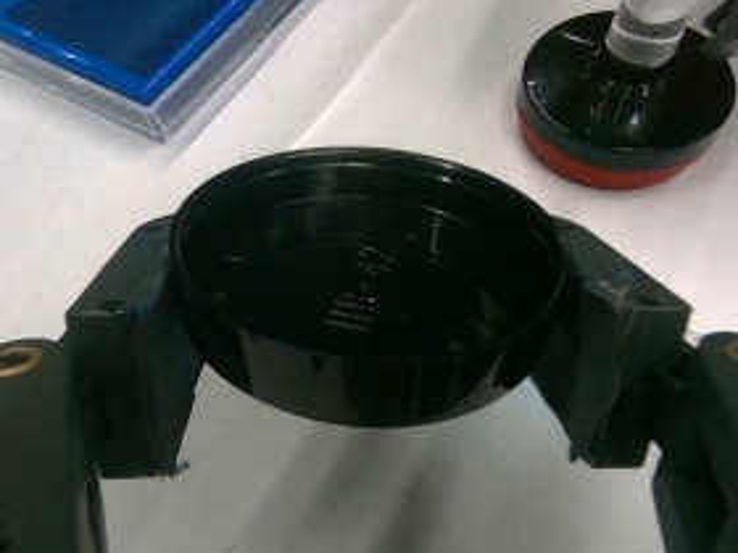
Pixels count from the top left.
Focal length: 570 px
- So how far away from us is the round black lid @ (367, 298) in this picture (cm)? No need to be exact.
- I'd say 9 centimeters.
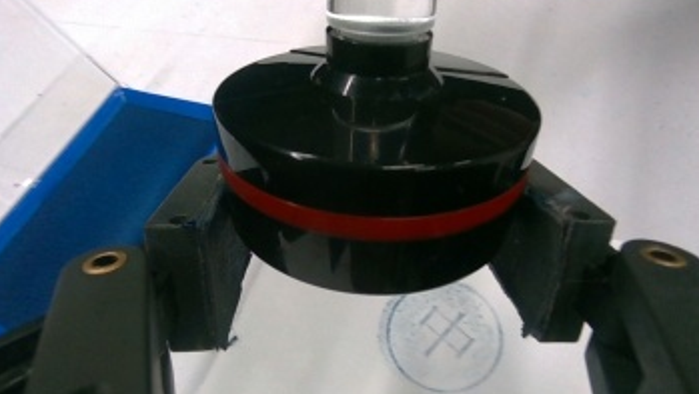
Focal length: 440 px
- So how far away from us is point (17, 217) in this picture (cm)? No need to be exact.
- I'd say 19 centimeters.
